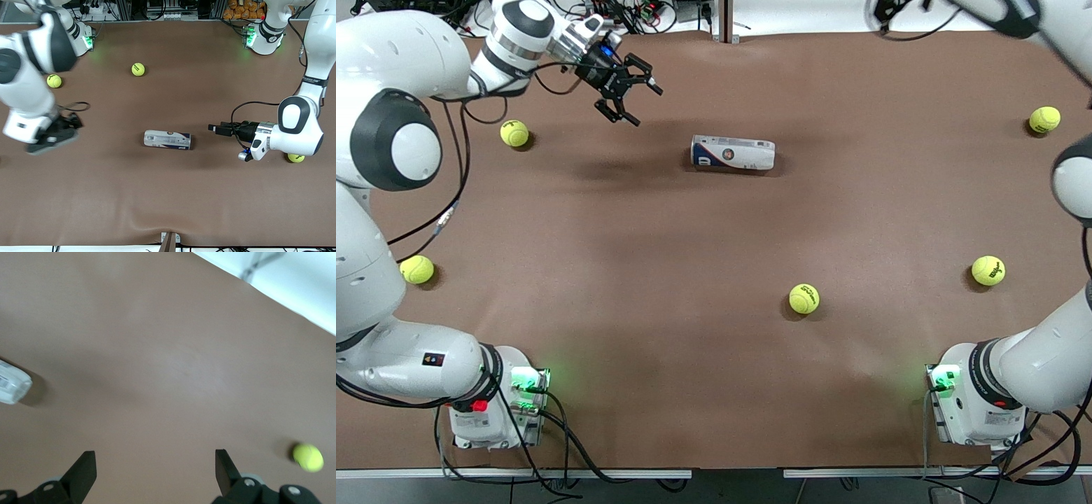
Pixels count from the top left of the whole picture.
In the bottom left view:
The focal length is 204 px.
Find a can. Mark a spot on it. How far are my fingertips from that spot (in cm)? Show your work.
Where the fingertips would meet: at (155, 452), depth ~ 16.4 cm
Can: at (13, 383), depth ~ 41.0 cm
Forward = object depth - fingertip depth = 41.0 - 16.4 = 24.6 cm
Right of the fingertips ~ -30.7 cm
Down from the fingertips ~ -5.0 cm
Total distance = sqrt(forward**2 + right**2 + down**2) = sqrt(24.6**2 + (-30.7)**2 + (-5.0)**2) = 39.7 cm
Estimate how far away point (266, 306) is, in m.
0.537
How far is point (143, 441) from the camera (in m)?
0.522
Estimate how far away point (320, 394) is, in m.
0.587
